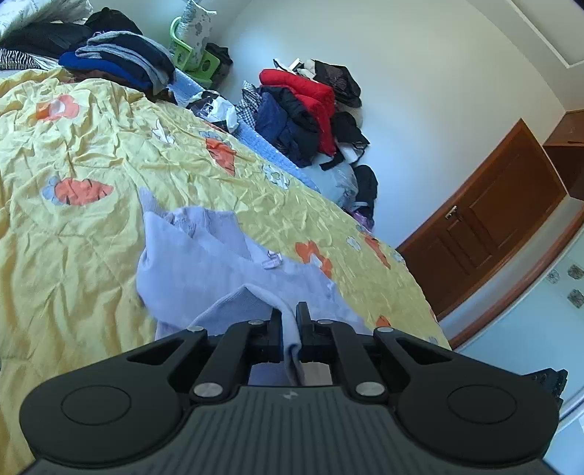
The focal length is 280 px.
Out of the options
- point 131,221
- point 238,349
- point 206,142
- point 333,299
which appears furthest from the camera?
point 206,142

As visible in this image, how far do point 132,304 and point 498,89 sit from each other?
2.708 m

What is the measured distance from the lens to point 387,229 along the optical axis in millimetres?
2255

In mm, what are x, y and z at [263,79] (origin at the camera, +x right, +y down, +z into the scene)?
(-190, -1065, 1639)

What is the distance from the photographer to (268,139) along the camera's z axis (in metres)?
1.485

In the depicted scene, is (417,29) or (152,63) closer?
(152,63)

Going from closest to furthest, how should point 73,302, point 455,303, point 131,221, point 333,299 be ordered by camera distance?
1. point 73,302
2. point 131,221
3. point 333,299
4. point 455,303

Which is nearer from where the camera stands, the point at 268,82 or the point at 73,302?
the point at 73,302

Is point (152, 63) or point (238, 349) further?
point (152, 63)

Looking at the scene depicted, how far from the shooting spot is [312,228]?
64.2 centimetres

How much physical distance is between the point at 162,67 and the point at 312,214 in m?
0.540

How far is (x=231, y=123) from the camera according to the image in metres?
0.796

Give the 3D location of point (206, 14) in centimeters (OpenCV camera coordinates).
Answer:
(-62.9, -166.3, 147.9)

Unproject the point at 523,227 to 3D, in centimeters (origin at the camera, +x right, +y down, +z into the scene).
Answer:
(214.7, -10.7, 188.1)

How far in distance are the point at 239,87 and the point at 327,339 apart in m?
2.570

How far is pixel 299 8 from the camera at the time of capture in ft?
6.176

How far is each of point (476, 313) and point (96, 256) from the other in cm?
279.4

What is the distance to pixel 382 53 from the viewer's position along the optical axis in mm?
1823

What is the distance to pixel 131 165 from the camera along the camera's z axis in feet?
1.141

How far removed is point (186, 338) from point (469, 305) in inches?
110.99

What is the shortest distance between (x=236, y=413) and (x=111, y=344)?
192 mm

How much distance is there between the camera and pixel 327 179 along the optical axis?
1.789 m

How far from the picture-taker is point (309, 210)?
0.713 meters
